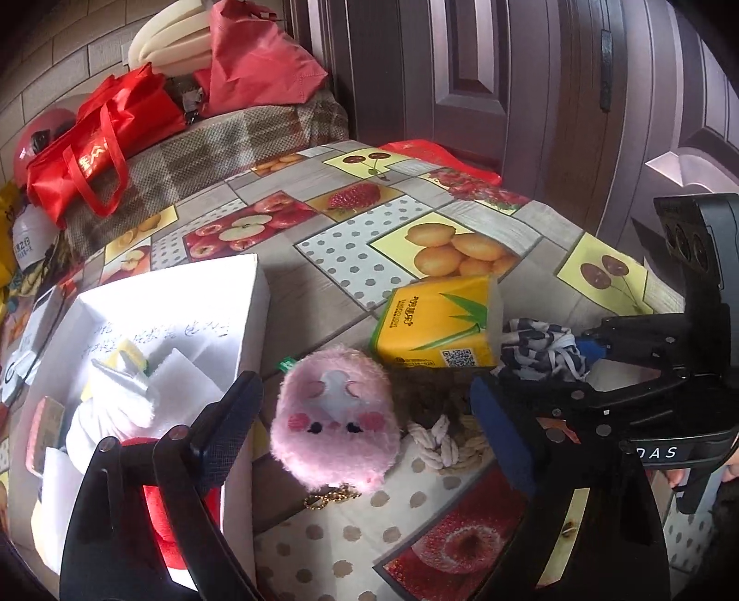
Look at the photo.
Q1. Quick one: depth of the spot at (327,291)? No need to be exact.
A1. About 23 cm.

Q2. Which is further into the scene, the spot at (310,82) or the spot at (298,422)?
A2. The spot at (310,82).

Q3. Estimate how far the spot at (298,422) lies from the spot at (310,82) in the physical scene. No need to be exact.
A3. About 66 cm.

